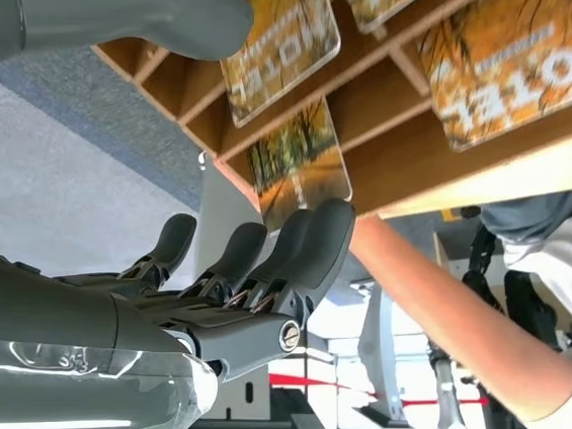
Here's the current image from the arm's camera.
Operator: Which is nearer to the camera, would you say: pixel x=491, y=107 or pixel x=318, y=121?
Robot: Pixel x=491, y=107
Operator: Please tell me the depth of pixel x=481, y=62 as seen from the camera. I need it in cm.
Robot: 15.1 cm
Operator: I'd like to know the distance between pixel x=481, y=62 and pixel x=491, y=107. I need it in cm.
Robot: 1.7 cm
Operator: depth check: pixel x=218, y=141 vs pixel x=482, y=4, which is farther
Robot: Pixel x=218, y=141
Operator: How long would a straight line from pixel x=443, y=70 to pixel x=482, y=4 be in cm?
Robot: 2.4 cm
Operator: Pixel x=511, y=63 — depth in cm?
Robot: 14.5 cm
